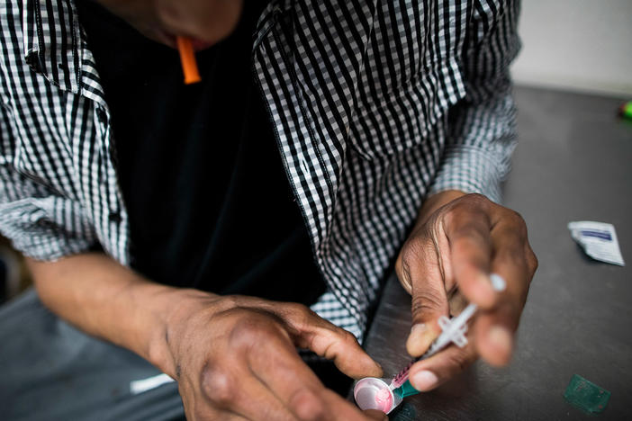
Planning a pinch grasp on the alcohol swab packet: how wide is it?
about 33 millimetres
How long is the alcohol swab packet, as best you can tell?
about 60 millimetres
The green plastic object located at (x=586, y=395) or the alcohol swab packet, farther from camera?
the alcohol swab packet
